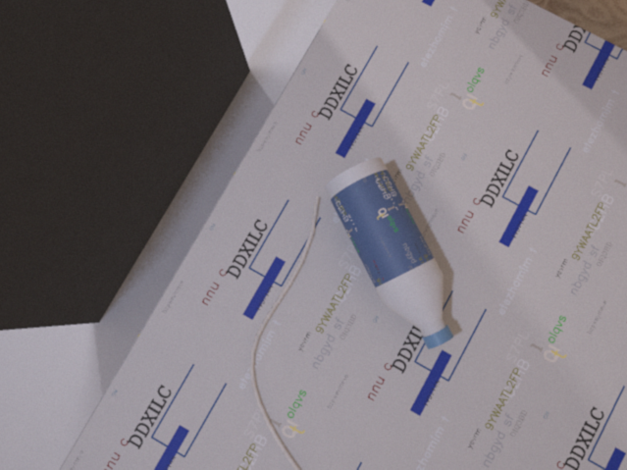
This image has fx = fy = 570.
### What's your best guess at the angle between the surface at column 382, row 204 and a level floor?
12 degrees

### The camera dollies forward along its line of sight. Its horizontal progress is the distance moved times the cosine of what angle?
83 degrees

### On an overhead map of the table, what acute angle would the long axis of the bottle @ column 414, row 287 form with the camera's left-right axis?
63 degrees

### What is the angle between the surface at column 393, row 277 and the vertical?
62 degrees

